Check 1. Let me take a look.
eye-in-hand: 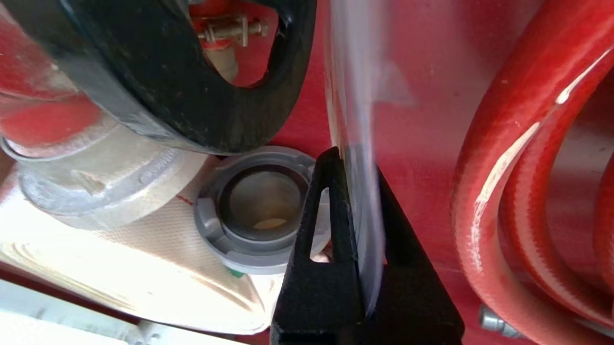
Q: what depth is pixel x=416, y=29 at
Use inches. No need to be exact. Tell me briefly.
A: Its depth is about 7 inches.
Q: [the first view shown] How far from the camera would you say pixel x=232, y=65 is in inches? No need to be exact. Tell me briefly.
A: 8 inches.
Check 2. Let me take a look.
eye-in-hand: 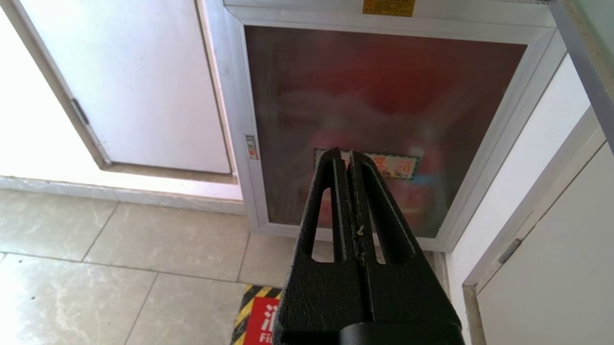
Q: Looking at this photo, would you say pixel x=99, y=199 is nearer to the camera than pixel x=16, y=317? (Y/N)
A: N.
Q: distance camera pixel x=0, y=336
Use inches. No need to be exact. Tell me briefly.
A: Estimated at 45 inches.
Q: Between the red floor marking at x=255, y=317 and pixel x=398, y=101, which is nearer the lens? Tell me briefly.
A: It looks like pixel x=398, y=101 is nearer.
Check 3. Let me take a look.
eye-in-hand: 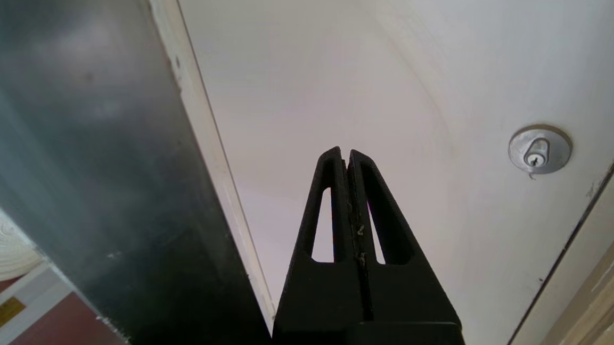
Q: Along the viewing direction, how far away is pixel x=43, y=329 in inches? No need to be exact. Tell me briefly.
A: Roughly 24 inches.
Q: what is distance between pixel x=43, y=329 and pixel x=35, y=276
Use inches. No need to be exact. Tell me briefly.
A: Close to 4 inches.
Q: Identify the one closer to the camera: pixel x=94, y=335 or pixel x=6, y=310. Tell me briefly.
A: Pixel x=6, y=310 is closest.
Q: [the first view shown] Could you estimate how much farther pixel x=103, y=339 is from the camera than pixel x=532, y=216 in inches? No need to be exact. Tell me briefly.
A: Depth difference is 10 inches.
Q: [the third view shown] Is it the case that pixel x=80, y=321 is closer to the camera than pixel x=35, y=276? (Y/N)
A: N.
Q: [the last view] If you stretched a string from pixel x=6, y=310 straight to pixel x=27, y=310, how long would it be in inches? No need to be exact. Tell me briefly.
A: Somewhere around 1 inch.
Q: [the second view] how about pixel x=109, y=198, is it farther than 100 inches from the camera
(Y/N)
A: N.
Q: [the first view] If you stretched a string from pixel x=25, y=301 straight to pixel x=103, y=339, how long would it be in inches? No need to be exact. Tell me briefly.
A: Around 5 inches.
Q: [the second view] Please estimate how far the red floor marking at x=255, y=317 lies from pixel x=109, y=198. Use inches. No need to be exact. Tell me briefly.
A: 33 inches
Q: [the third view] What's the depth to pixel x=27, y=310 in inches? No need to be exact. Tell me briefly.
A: That's 23 inches.
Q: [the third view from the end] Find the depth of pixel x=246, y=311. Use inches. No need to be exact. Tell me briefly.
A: Around 13 inches.
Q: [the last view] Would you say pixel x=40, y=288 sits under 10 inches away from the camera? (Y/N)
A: N.
